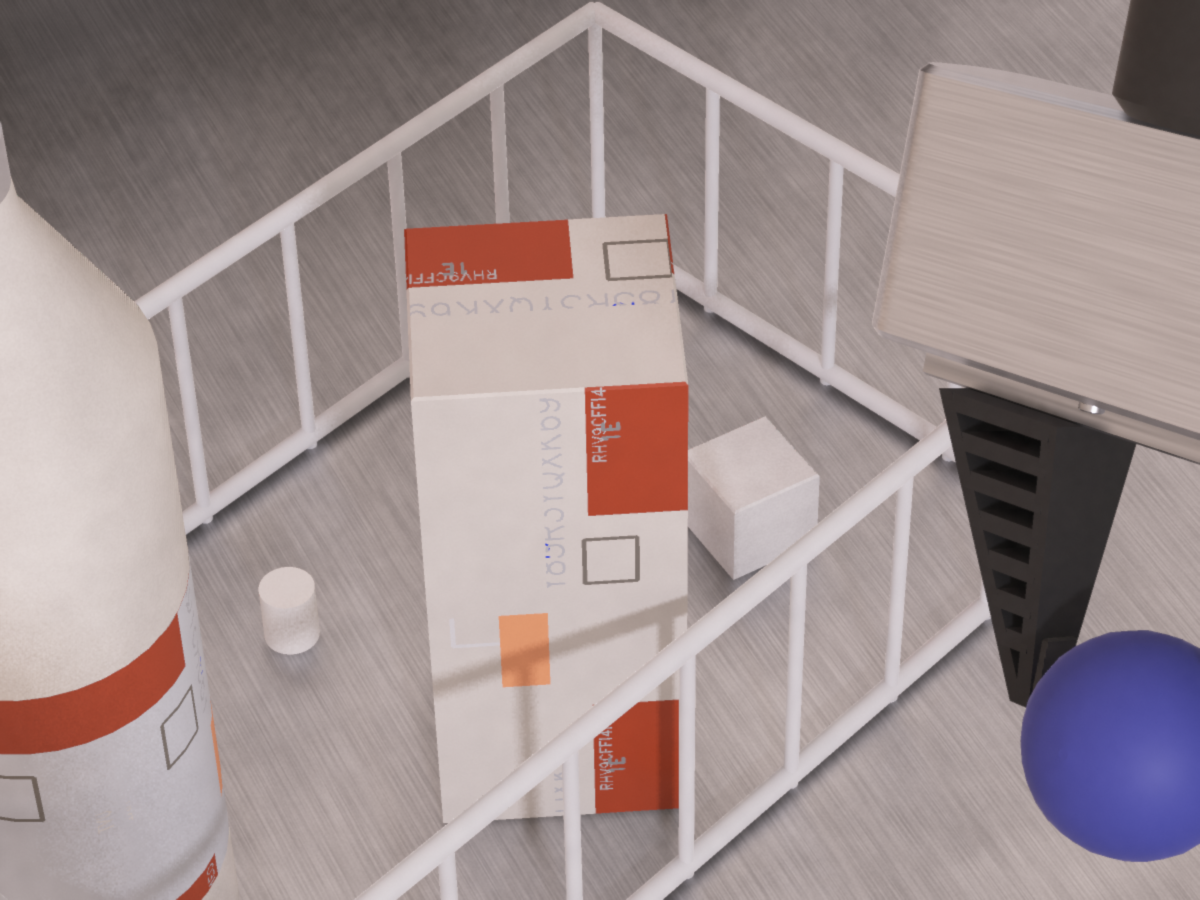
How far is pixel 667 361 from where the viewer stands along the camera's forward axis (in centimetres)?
92.6

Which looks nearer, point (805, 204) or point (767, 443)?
point (767, 443)

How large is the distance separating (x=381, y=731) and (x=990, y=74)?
1.596 feet

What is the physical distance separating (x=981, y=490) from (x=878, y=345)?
0.566 meters

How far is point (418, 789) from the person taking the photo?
1.059m

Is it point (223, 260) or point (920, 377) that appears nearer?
point (223, 260)

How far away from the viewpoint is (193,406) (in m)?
1.103

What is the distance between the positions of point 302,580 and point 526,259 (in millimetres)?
183

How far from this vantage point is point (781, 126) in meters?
1.120

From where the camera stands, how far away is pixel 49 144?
1.284 m

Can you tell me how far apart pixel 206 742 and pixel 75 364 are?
0.161m

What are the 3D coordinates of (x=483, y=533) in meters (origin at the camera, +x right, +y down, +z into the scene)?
(-0.033, 0.024, 0.957)

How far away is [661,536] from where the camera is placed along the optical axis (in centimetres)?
96.3

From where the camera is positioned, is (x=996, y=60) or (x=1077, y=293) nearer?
(x=1077, y=293)

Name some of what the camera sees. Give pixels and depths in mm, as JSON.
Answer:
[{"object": "ball", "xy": [1119, 745], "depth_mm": 602}, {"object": "cube", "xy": [750, 496], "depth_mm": 1101}]

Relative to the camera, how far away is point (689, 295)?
1213mm

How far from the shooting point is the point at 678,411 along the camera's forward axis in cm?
92.7

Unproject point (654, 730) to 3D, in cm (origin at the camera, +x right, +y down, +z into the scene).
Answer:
(1.7, 8.5, 102.3)
